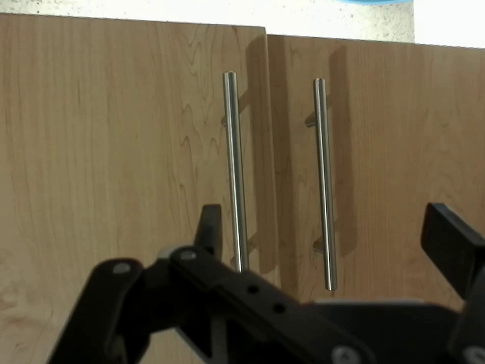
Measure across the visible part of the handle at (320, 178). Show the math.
True size ≈ 20.3 cm
Edges: (314, 80), (328, 289)
Apparent size = sqrt((328 - 314)^2 + (289 - 80)^2) = 209 px
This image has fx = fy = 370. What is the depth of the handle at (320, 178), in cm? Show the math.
Distance from the camera = focal length * true size / apparent size = 370 * 20.3 / 209 = 35.9 cm
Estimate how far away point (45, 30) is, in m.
0.306
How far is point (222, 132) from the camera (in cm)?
35.7
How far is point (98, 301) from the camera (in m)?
0.094
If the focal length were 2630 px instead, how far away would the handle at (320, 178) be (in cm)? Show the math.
Distance from the camera = focal length * true size / apparent size = 2630 * 20.3 / 209 = 255.4 cm
